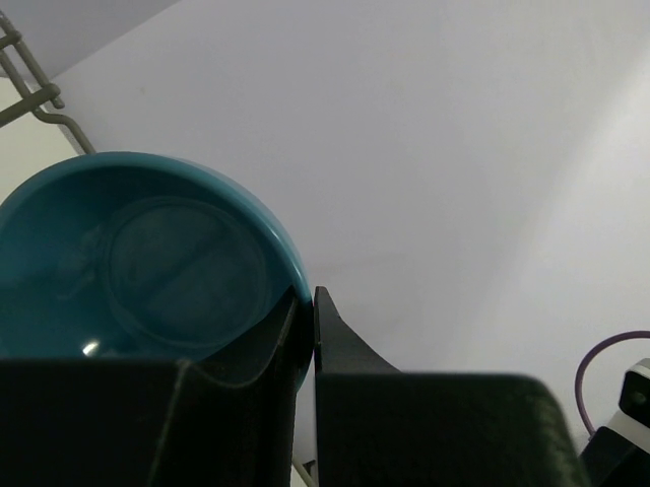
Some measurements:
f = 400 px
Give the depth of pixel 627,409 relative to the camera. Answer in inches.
11.2 inches.

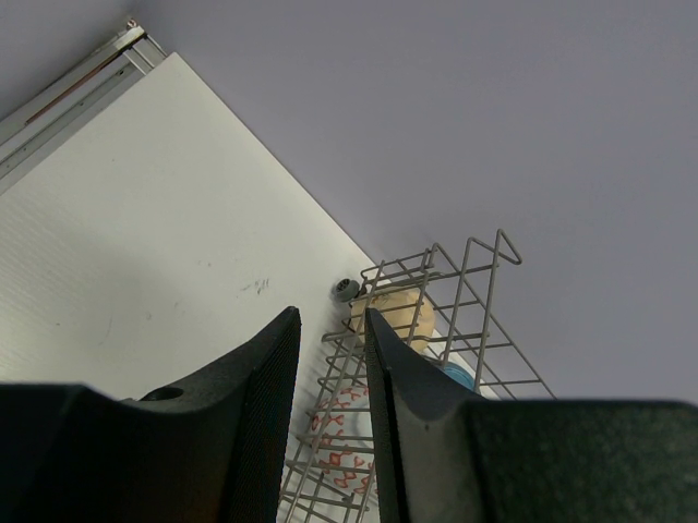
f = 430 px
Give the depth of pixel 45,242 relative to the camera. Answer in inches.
14.3 inches.

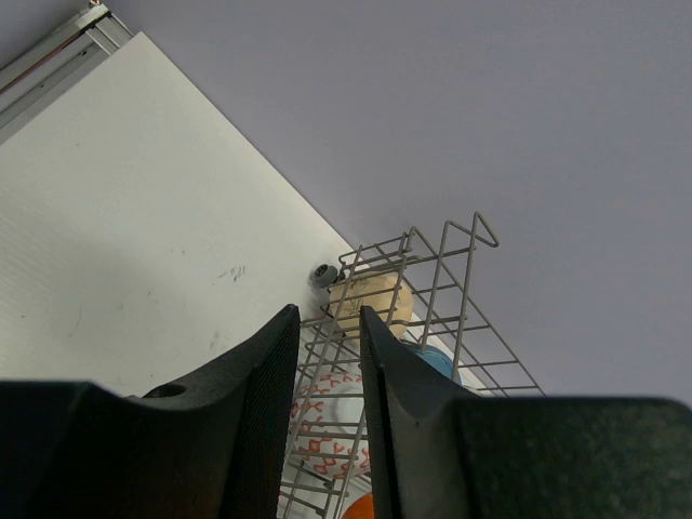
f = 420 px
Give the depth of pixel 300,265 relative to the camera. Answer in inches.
23.2 inches.

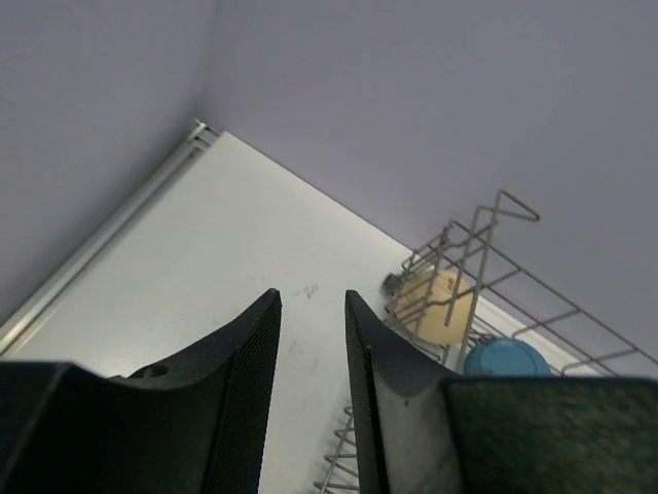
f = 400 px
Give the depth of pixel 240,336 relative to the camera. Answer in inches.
3.8 inches.

